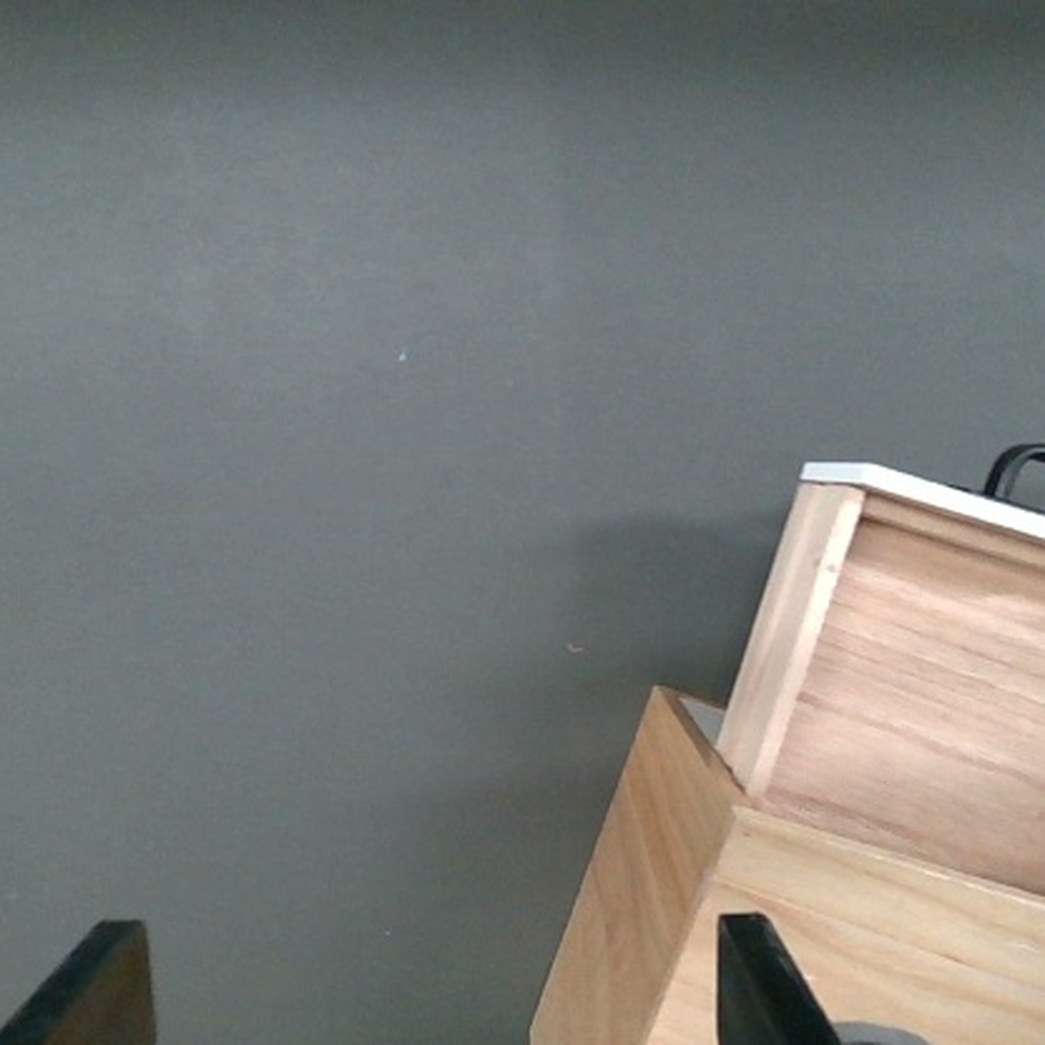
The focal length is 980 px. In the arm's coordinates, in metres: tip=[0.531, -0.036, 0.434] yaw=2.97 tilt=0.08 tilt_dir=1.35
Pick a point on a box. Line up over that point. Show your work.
Box: pixel (895, 1003)
Where the gripper would land: (486, 597)
Gap right in the image ~ 0.180 m
Gap up in the image ~ -0.152 m
Image right, in the arm's axes = (cos(yaw), sin(yaw)) = (cos(2.97), sin(2.97)) = (-0.985, 0.171)
Image up, in the arm's axes = (-sin(yaw), cos(yaw)) = (-0.171, -0.985)
Move = gap right * image right + gap up * image up = 0.180 * (-0.985, 0.171) + (-0.152) * (-0.171, -0.985) = (-0.151, 0.180) m
Goal = tip + move = (0.531, -0.036) + (-0.151, 0.180) = (0.380, 0.144) m
Length of the move = sqrt((-0.151)**2 + 0.180**2) = 0.235 m
Lined up to begin with (within 0.02 m)? 0.235 >= 0.02, so no
